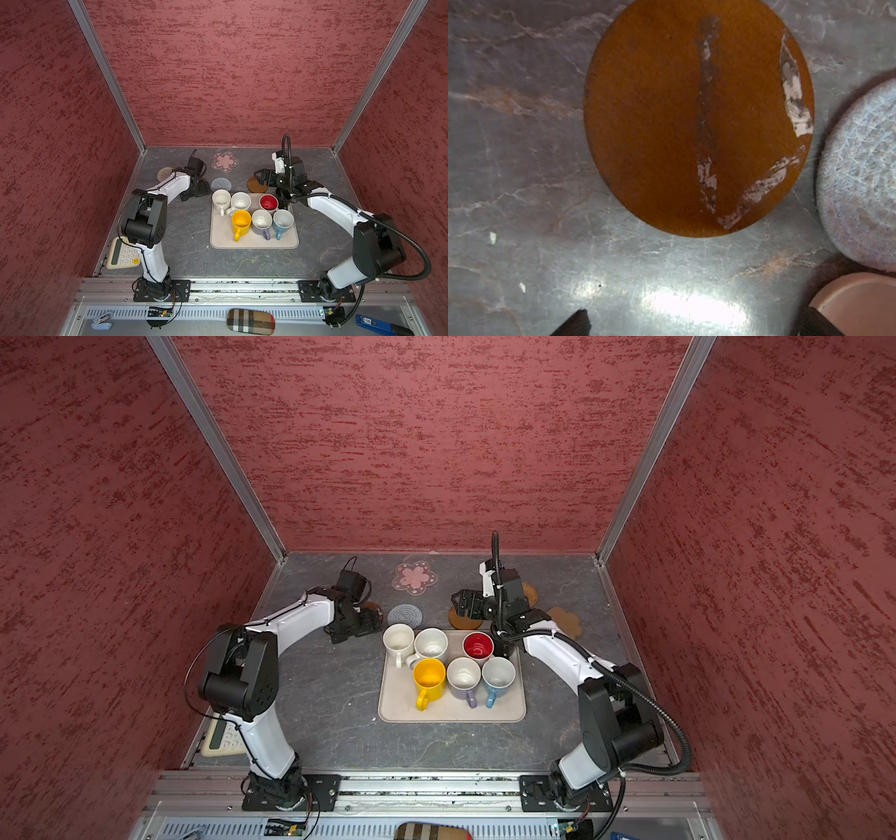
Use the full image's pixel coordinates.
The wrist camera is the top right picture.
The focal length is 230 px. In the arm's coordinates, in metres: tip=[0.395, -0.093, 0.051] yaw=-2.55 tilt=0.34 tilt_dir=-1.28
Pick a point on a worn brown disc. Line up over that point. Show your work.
Worn brown disc: at (698, 111)
Spot straight below the gripper: (688, 272)
Gap right in the picture ≈ 0.005 m
Gap up in the picture ≈ 0.082 m
Picture right, in the arm's axes = (cos(yaw), sin(yaw)) = (cos(-2.55), sin(-2.55)) = (-0.830, -0.558)
Picture up, in the arm's axes = (-sin(yaw), cos(yaw)) = (0.558, -0.830)
Move = gap right · picture right + gap up · picture up = 0.005 · (-0.830, -0.558) + 0.082 · (0.558, -0.830) = (0.042, -0.071) m
Target = tip + move = (0.395, -0.093) + (0.042, -0.071) = (0.437, -0.164) m
Distance to move = √(0.042² + (-0.071)²) = 0.082 m
Lined up to begin with (within 0.02 m)? 0.082 ≥ 0.02, so no
